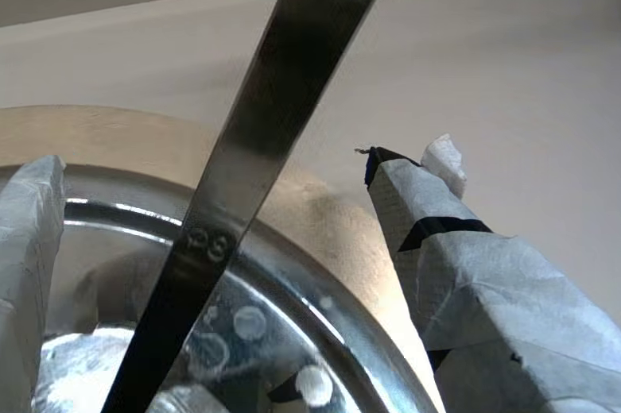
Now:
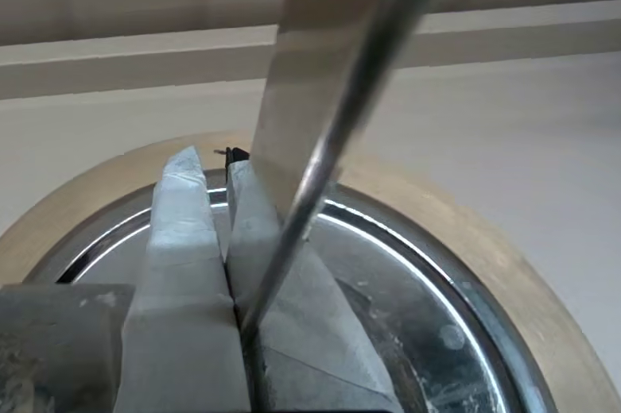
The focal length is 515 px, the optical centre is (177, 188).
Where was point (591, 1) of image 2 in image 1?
out of view
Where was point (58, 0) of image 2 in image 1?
out of view
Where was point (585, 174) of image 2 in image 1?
[476, 105]
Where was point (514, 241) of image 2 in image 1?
hidden
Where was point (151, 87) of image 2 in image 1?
out of view
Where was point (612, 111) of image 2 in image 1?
[505, 10]
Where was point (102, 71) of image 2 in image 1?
out of view
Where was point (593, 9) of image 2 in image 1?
out of view
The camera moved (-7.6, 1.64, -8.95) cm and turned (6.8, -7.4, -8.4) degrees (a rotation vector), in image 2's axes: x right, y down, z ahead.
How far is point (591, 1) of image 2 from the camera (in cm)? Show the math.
Match in image 1: out of view, so can't triangulate
Estimated depth ≈ 28.7 cm
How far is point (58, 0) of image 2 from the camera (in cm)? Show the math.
Match in image 1: out of view, so can't triangulate
Estimated depth ≈ 25.7 cm
